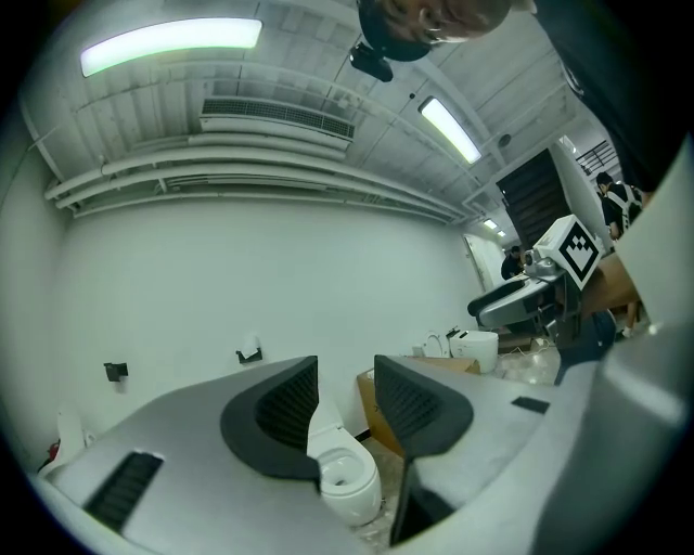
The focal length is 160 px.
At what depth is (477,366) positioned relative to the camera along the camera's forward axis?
3.087 feet

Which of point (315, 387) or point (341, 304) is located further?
point (341, 304)

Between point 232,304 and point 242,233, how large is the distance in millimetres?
636

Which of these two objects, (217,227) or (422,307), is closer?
(217,227)

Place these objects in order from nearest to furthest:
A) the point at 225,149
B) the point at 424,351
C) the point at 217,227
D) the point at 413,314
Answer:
the point at 225,149
the point at 217,227
the point at 424,351
the point at 413,314

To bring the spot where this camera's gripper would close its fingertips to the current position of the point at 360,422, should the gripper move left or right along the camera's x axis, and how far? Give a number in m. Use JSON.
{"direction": "right", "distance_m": 0.120}

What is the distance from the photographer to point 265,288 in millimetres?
1266

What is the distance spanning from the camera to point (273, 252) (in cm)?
139.2

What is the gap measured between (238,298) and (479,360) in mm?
2736

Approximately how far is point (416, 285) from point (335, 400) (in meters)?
1.676

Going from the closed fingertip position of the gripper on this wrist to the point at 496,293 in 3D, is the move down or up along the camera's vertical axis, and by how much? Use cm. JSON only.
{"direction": "up", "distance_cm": 3.0}

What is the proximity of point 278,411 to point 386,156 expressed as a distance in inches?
95.83

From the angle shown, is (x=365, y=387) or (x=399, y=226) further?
(x=399, y=226)

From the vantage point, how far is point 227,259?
1.184 metres

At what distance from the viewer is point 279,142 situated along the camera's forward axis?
3.544 feet

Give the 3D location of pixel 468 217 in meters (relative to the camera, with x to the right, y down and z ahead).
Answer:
(2.759, -1.376, 3.070)

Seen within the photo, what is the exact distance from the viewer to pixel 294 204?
1647 millimetres

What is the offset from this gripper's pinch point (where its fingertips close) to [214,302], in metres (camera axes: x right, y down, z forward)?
(-1.025, 0.138, 0.938)

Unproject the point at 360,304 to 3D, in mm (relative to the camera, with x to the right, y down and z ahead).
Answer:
(138, 262, 1623)

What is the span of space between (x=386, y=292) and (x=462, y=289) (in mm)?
1984

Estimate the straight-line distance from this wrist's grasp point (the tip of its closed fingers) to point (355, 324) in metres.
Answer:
1.473

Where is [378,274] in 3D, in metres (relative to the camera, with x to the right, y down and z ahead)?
(0.370, -0.038, 1.854)

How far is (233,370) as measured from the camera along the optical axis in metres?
0.969

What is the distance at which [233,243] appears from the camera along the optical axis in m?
1.245

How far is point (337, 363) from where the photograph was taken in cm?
133.5

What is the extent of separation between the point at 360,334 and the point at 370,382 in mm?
458

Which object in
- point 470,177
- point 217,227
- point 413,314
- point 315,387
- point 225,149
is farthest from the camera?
point 470,177
